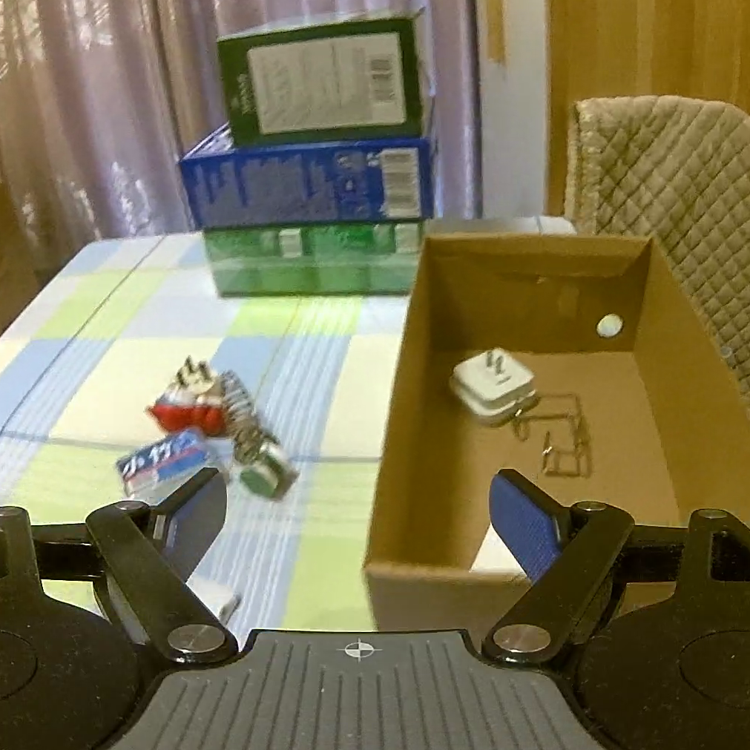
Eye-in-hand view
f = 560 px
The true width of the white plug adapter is 6.4 cm.
